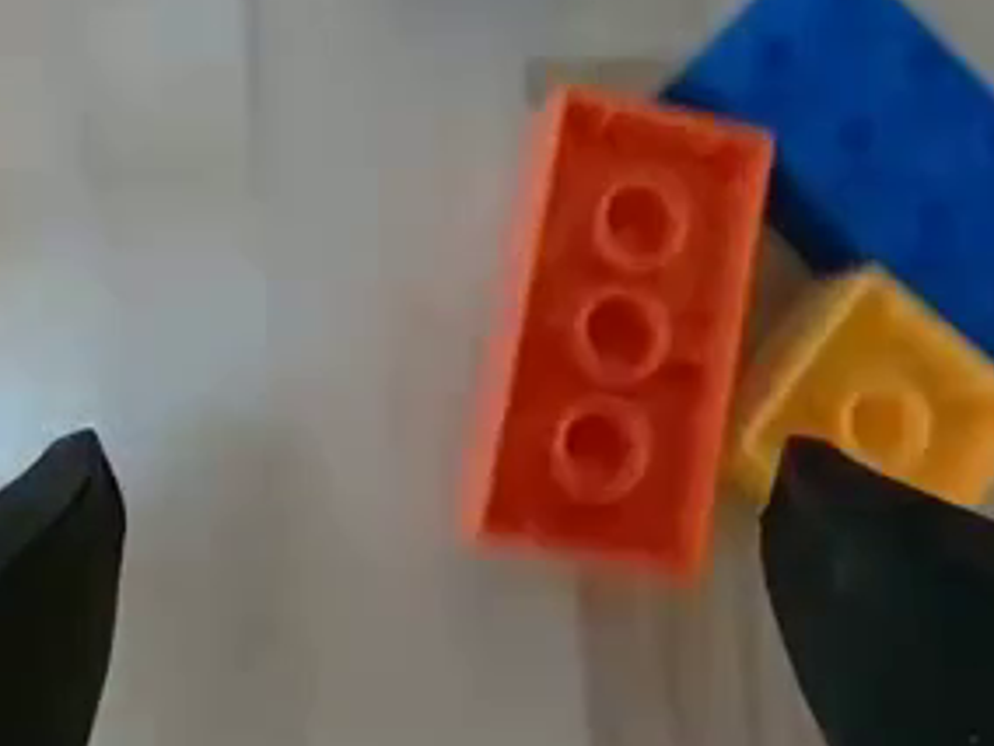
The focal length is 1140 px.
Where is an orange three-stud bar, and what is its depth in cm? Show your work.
Pixel: (624, 323)
Edges: (578, 558), (661, 106)
Apparent size = √((661 - 578)² + (558 - 106)²) = 460 px
Actual size ≈ 6.3 cm
Distance from the camera = focal length · actual size / apparent size = 1140 · 6.3 / 460 = 15.6 cm
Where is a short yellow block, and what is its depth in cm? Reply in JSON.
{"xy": [883, 394], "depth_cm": 15.8}
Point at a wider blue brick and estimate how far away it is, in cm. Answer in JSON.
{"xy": [894, 145], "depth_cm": 16.3}
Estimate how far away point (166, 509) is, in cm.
16.9
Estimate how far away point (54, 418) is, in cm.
16.9
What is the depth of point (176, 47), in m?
0.177
